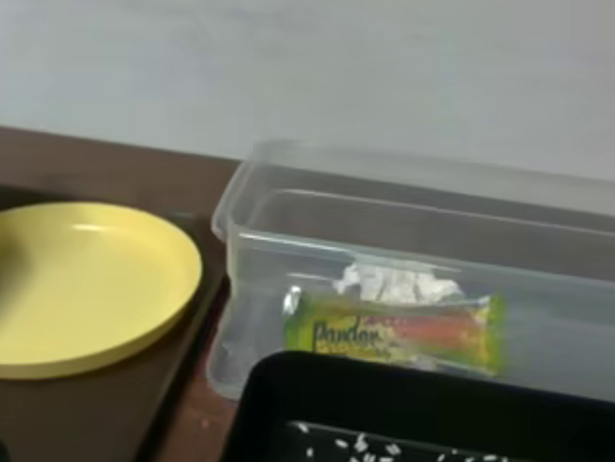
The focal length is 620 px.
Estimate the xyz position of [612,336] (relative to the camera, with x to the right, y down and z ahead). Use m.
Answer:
(0.197, 0.068, 0.396)

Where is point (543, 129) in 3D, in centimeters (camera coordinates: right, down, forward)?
(21.1, -9.0, 56.0)

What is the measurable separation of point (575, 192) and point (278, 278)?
0.21 m

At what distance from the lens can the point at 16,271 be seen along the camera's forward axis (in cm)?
41.4

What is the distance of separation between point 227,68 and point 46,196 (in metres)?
0.20

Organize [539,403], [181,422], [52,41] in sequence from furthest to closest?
[52,41], [181,422], [539,403]

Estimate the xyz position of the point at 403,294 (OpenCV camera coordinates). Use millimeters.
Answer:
(55, 37, 358)

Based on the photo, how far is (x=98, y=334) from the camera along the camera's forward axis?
1.193 ft

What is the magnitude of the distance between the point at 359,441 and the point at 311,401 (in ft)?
0.10

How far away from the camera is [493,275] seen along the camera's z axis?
0.35 m

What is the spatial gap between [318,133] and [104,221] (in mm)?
230

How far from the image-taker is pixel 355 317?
35.6 cm

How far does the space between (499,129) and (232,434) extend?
407 mm

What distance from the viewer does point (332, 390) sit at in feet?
1.01

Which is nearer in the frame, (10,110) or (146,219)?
(146,219)

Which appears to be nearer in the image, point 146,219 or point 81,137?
point 146,219

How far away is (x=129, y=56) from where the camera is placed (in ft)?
1.97

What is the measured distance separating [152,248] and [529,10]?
0.36m

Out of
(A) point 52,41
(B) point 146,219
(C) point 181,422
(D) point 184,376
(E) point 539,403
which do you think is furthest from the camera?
(A) point 52,41

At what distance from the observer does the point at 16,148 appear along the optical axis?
0.61 meters

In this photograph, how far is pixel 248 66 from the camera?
23.01 inches

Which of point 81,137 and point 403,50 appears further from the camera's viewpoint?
point 81,137

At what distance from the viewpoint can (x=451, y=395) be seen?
29.8 centimetres
